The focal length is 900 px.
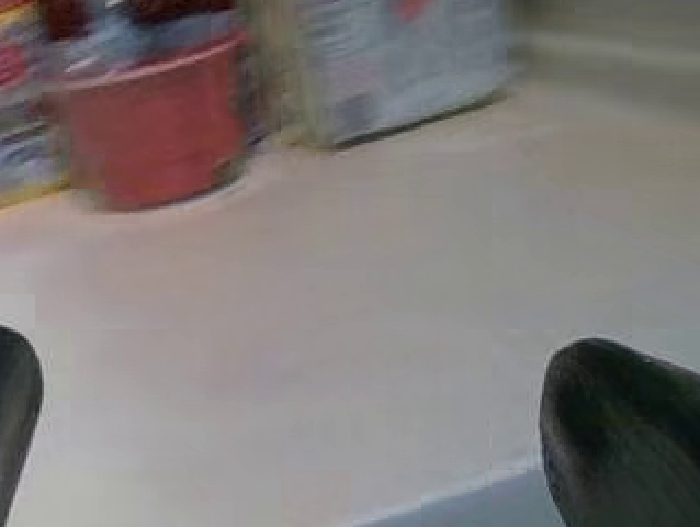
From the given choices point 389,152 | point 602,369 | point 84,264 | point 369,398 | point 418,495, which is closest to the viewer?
point 602,369

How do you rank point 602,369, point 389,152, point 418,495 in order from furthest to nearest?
point 389,152, point 418,495, point 602,369

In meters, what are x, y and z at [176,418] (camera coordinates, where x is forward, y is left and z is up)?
(0.311, 0.061, -0.055)

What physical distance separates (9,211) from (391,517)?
39.5 cm

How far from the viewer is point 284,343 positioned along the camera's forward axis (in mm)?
350

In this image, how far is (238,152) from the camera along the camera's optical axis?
1.733ft

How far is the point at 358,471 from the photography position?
0.884 feet

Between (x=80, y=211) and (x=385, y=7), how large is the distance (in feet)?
0.71

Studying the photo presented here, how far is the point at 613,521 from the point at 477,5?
0.50m

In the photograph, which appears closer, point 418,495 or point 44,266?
point 418,495

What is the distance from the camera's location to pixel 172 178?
1.651 ft

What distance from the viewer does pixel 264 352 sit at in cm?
34.4

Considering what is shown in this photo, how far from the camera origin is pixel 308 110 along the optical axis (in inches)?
21.48

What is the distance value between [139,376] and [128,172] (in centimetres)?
19.0

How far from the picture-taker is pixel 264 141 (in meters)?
0.60

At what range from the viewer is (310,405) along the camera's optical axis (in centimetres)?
30.7

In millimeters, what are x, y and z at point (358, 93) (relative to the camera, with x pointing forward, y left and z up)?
(544, -4, 101)

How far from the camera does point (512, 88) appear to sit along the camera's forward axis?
0.60 meters

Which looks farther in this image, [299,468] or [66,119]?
[66,119]

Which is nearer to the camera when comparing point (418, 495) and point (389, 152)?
point (418, 495)

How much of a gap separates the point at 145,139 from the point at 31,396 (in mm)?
406

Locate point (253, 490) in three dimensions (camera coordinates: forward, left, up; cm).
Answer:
(26.7, 2.9, -6.9)

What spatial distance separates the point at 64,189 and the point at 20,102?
0.209ft
